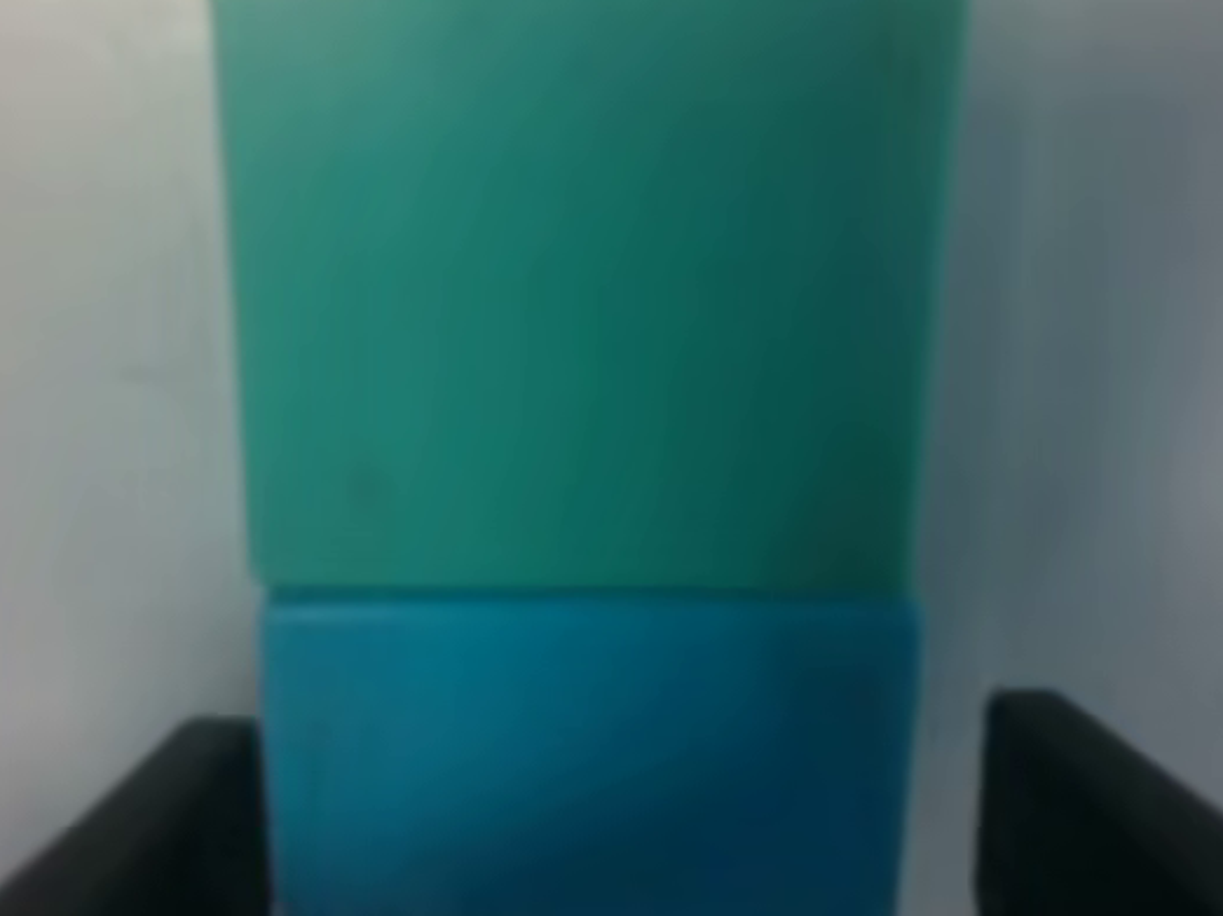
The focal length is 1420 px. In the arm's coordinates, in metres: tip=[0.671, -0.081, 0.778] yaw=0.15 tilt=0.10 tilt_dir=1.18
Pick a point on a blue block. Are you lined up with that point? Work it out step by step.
Blue block: at (591, 778)
Where the gripper would land: (589, 771)
Gap right in the picture ~ -0.003 m
Gap up in the picture ~ 0.015 m
Picture right, in the arm's axes = (cos(yaw), sin(yaw)) = (cos(0.15), sin(0.15)) = (0.989, 0.149)
Picture up, in the arm's axes = (-sin(yaw), cos(yaw)) = (-0.149, 0.989)
Move = gap right * picture right + gap up * picture up = -0.003 * (0.989, 0.149) + 0.015 * (-0.149, 0.989) = (-0.005, 0.014) m
Target = tip + move = (0.671, -0.081) + (-0.005, 0.014) = (0.666, -0.067) m
Length of the move = sqrt((-0.005)**2 + 0.014**2) = 0.015 m
Lined up (within 0.02 m)? 0.015 < 0.02, so yes
